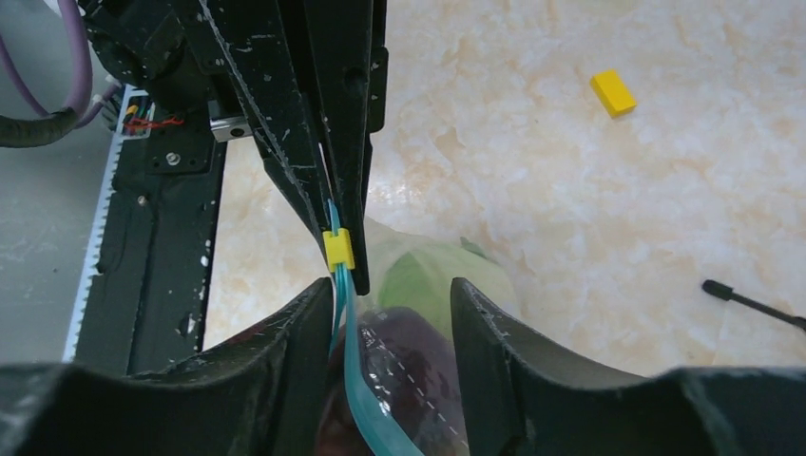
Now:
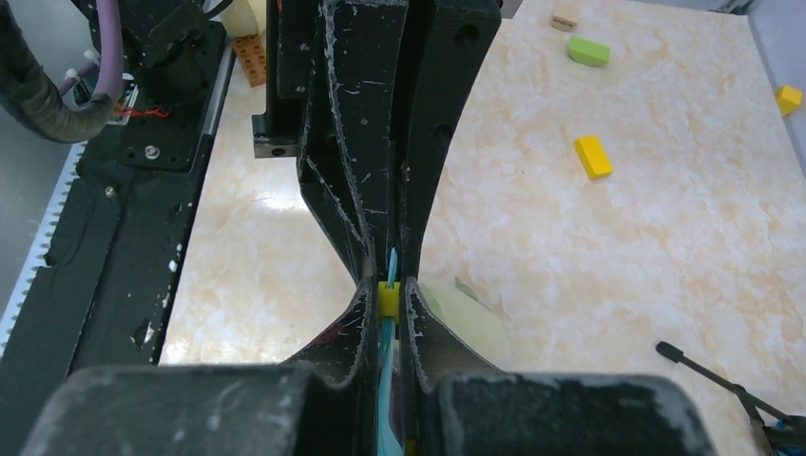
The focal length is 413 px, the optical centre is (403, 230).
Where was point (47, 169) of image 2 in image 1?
[91, 189]
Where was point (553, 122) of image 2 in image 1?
[565, 63]
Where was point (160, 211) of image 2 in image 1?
[187, 212]
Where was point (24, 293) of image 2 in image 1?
[84, 299]
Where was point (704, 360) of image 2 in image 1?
[762, 295]
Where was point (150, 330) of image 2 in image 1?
[192, 321]
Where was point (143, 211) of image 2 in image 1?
[172, 214]
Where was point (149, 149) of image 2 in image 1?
[170, 156]
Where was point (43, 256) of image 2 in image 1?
[95, 266]
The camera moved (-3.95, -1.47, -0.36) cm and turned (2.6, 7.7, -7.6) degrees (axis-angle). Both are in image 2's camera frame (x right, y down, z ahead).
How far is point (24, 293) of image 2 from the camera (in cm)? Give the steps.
Same point in image 1: (84, 299)
Lens distortion: small
With the camera's turn undone = (84, 299) rotated by (-2.6, -7.7, 7.6) degrees = (-27, 276)
Shift in x = -27 - 24 = -51 px
Pixels from centre = -27 - 403 = -430 px
Depth = (focal length * move right - pixels from centre * move ahead) / shift = (413 * (-3.95) - (-430) * (-0.36)) / (-51) = (-1631.35 - 154.8) / (-51) = -1786.15 / (-51) = 35.0 cm
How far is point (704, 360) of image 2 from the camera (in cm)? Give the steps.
Same point in image 1: (762, 295)
Lens distortion: small
With the camera's turn undone = (762, 295) rotated by (-2.6, -7.7, 7.6) degrees = (666, 347)
Shift in x = 666 - 704 = -38 px
Pixels from centre = 666 - 403 = 263 px
Depth = (focal length * move right - pixels from centre * move ahead) / shift = (413 * (-3.95) - 263 * (-0.36)) / (-38) = (-1631.35 - (-94.68)) / (-38) = -1536.67 / (-38) = 40.4 cm
